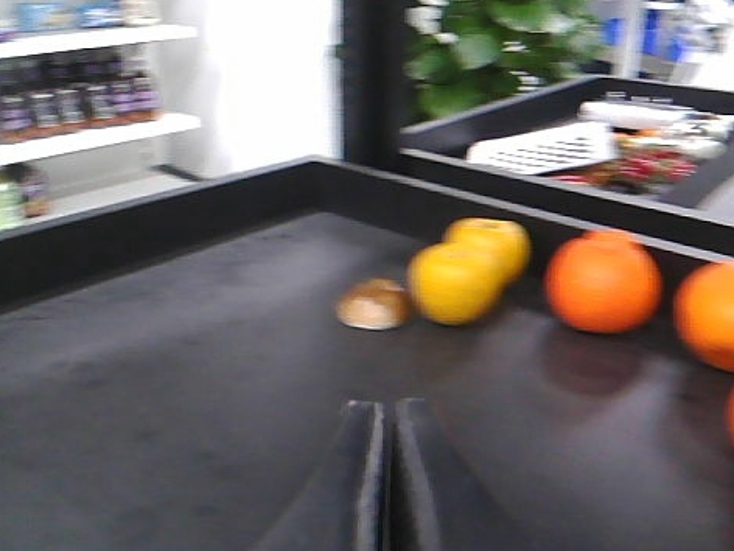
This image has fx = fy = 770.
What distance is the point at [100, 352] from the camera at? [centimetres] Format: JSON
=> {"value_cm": 70.0}
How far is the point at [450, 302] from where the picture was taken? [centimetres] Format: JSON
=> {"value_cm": 71.6}
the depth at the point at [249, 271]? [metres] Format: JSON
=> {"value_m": 0.864}
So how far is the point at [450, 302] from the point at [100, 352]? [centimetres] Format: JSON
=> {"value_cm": 31.9}
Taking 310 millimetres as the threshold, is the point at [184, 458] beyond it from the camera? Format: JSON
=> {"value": true}
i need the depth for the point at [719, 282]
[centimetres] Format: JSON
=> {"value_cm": 64.3}
